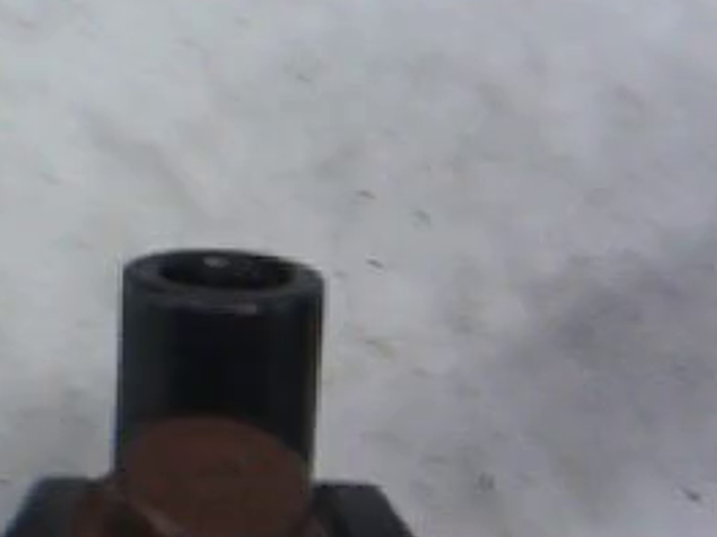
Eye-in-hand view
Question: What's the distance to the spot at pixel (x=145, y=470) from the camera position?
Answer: 9.6cm

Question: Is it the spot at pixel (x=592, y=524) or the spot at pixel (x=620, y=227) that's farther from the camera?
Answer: the spot at pixel (x=620, y=227)

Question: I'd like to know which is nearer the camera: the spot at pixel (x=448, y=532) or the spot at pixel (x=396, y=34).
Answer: the spot at pixel (x=448, y=532)

